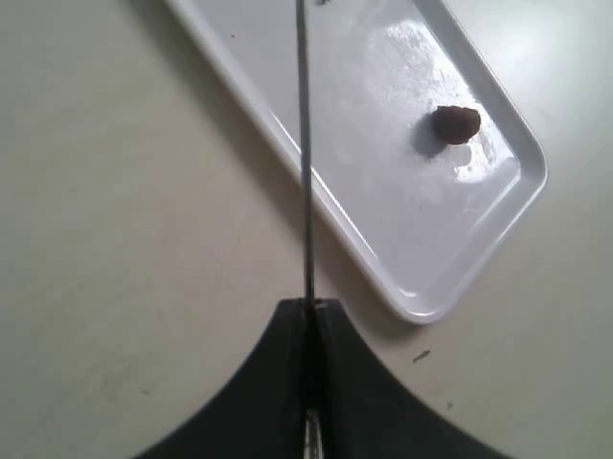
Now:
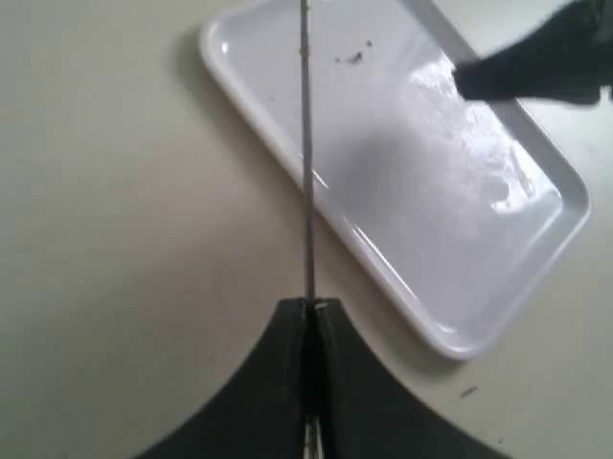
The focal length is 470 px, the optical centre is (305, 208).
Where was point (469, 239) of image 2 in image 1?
[432, 202]
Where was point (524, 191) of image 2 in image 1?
[485, 156]
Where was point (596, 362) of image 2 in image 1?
[543, 326]
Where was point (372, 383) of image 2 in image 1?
on the gripper
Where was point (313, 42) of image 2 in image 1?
out of view
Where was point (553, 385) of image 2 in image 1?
[503, 348]
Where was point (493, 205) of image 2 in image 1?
[456, 169]
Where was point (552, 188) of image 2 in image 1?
[511, 155]
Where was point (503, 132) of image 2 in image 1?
[467, 93]
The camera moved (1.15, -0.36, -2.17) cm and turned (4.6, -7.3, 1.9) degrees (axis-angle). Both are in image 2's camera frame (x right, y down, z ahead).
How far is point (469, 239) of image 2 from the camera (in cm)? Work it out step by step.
Same point in image 1: (432, 202)
Lens distortion: small
With the camera's turn undone = (432, 202) rotated by (-4.6, 7.3, -1.9) degrees = (500, 235)
Shift in x = 500 - 469 = 31 px
Pixels from centre = 500 - 305 = 195 px
Depth = (focal length * move right - pixels from centre * move ahead) / shift = (470 * 1.15 - 195 * (-2.17)) / 31 = (540.5 - (-423.15)) / 31 = 963.65 / 31 = 31.1 cm
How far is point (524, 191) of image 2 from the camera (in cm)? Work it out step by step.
Same point in image 1: (485, 156)
Lens distortion: small
With the camera's turn undone = (485, 156) rotated by (-4.6, 7.3, -1.9) degrees = (555, 185)
Shift in x = 555 - 524 = 31 px
Pixels from centre = 555 - 305 = 250 px
Depth = (focal length * move right - pixels from centre * move ahead) / shift = (470 * 1.15 - 250 * (-2.17)) / 31 = (540.5 - (-542.5)) / 31 = 1083 / 31 = 34.9 cm
